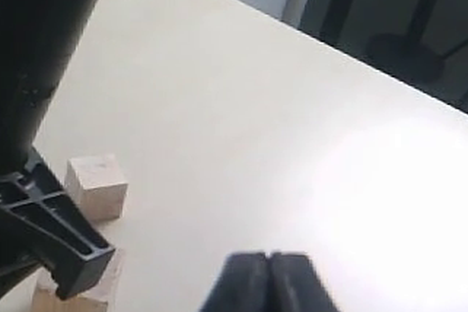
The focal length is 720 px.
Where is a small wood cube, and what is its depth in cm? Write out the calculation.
Pixel: (96, 184)
Endpoints: (93, 156), (100, 221)
Size in pixels = √((100 - 93)² + (221 - 156)²) = 65 px
True size ≈ 5.4 cm
Distance = focal length · true size / size in pixels = 720 · 5.4 / 65 = 59.8 cm
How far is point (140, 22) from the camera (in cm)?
89.5
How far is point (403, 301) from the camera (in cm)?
60.8
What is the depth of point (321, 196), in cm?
69.8
